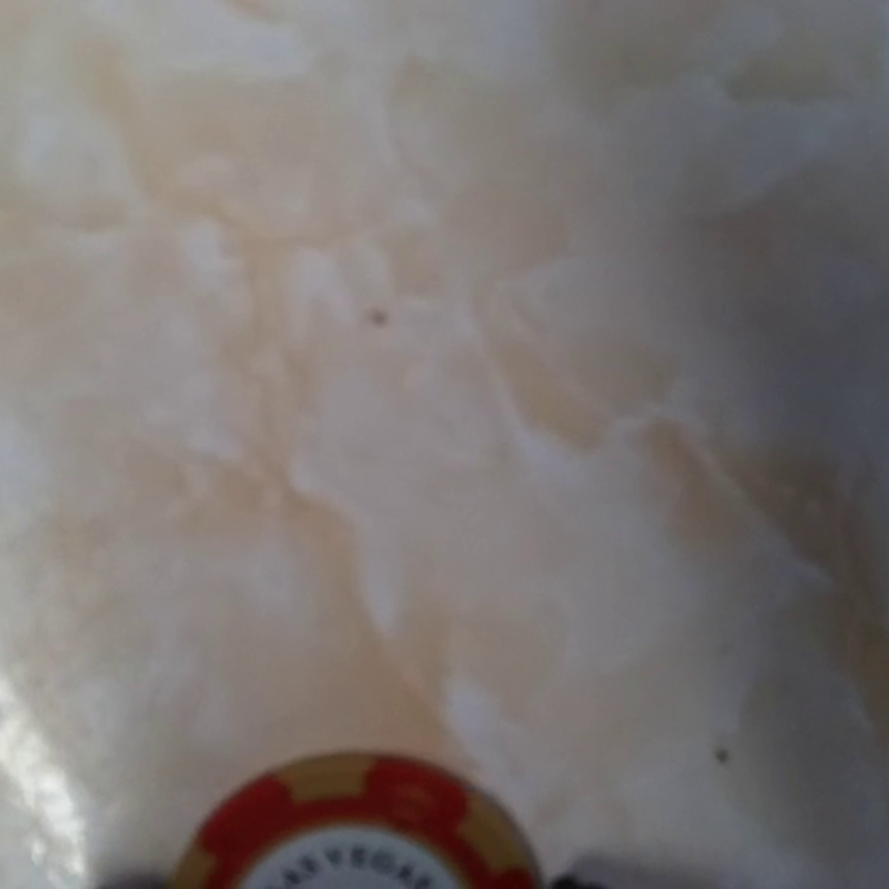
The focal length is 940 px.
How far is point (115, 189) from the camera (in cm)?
9.7
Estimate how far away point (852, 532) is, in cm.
9.5
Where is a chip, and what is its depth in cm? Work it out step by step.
Pixel: (347, 819)
Edges: (206, 821), (512, 821)
Span in the image = 512 - 206 = 306 px
Real span ≈ 3.2 cm
Depth = focal length × real span / span in the image = 940 × 3.2 / 306 = 9.8 cm
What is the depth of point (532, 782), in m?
0.095
